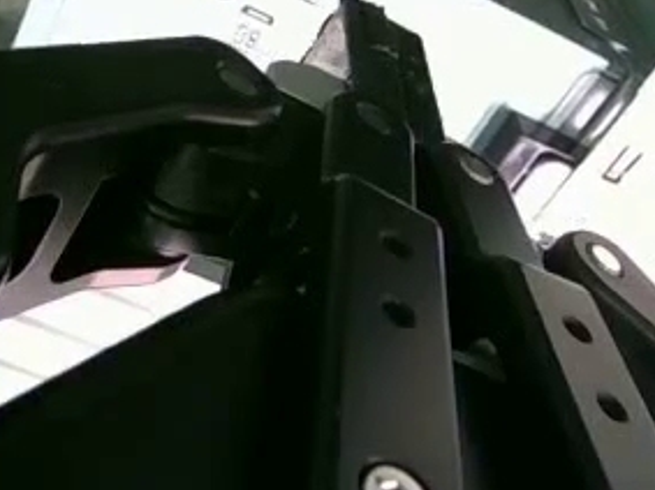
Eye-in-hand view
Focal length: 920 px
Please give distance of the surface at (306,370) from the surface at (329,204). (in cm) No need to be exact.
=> They're about 2cm apart.
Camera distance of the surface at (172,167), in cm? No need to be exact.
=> Roughly 11cm from the viewpoint.
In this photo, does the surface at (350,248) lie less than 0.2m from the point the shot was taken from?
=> yep
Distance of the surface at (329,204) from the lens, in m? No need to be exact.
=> 0.09m.
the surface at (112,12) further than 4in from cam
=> yep
